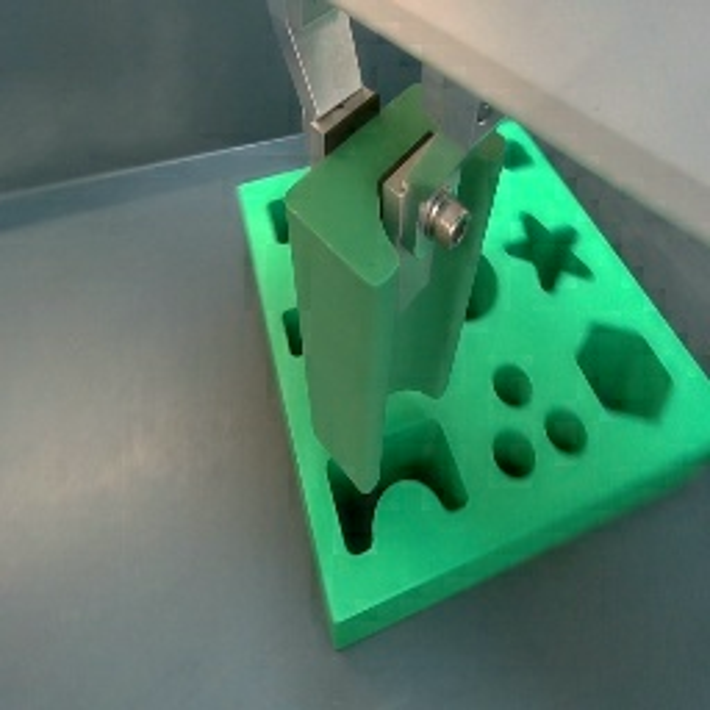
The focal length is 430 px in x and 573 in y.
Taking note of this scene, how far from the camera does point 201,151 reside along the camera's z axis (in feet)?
1.326

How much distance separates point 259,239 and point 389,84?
22.1cm

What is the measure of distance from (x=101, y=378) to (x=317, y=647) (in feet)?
0.637

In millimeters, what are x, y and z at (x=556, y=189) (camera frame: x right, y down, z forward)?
(153, -91, 315)

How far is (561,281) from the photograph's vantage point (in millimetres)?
274

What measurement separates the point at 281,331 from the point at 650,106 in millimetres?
206

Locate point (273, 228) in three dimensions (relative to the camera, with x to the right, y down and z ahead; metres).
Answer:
(-0.050, -0.064, 0.293)

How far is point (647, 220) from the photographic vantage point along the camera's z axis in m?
0.321

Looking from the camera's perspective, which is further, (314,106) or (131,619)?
(131,619)

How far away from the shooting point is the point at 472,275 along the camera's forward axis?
6.07 inches

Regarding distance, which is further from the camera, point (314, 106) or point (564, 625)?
point (564, 625)

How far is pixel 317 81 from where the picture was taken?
116 mm

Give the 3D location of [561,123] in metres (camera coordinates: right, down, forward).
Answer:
(0.035, -0.028, 0.070)

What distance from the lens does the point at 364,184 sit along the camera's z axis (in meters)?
0.116

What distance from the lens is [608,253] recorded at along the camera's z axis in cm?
28.6

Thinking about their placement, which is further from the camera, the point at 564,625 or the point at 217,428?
the point at 217,428

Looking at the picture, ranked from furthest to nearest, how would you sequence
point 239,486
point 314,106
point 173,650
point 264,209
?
point 264,209 > point 239,486 > point 173,650 > point 314,106

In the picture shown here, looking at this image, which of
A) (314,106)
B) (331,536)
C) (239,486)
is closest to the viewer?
(314,106)

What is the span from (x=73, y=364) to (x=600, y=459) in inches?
12.89

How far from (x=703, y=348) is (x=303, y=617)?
29.2 centimetres

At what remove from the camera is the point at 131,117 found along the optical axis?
37.1 centimetres

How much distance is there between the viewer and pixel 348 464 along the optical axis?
17.3 centimetres

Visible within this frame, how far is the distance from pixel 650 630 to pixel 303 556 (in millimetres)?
188
